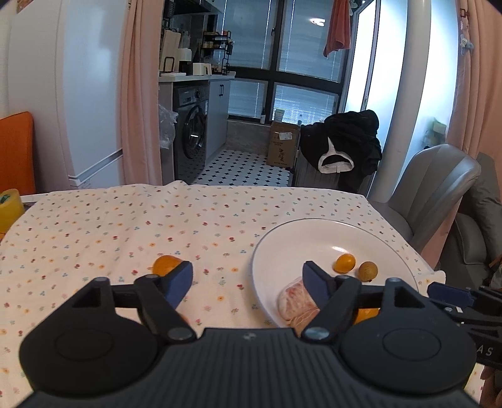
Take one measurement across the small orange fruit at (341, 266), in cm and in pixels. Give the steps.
Actual size ≈ 3.0 cm
Endpoints: (336, 272), (353, 255)
Size in the image = √((353 - 336)² + (272 - 255)²) = 24 px
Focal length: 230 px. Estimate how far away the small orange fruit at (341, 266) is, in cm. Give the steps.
Distance = focal length · actual size / size in the image = 230 · 3.0 / 24 = 28.8 cm
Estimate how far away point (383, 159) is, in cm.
111.2
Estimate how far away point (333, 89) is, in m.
2.27
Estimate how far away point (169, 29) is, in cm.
117.6
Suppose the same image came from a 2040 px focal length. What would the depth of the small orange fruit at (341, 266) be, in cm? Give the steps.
Distance = focal length · actual size / size in the image = 2040 · 3.0 / 24 = 255.0 cm
